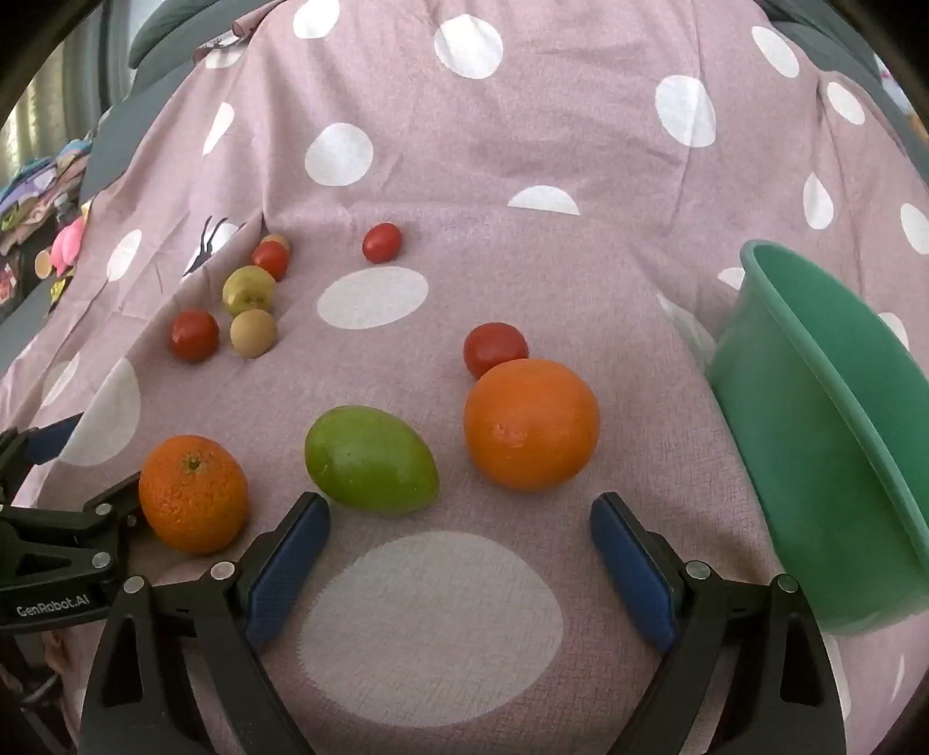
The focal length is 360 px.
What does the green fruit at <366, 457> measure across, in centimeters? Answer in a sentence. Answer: A gripper closing on the green fruit at <366, 457> needs an opening of about 3.1 centimeters.
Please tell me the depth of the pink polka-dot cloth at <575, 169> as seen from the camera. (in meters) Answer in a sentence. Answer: Looking through the camera, the pink polka-dot cloth at <575, 169> is about 0.258 meters away.
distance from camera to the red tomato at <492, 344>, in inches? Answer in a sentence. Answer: From the viewpoint of this photo, the red tomato at <492, 344> is 5.9 inches away.
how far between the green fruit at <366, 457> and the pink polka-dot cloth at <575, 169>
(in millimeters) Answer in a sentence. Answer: The straight-line distance between the green fruit at <366, 457> and the pink polka-dot cloth at <575, 169> is 298 millimeters.
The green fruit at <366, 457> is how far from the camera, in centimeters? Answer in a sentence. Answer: The range from the camera to the green fruit at <366, 457> is 10.0 centimeters.
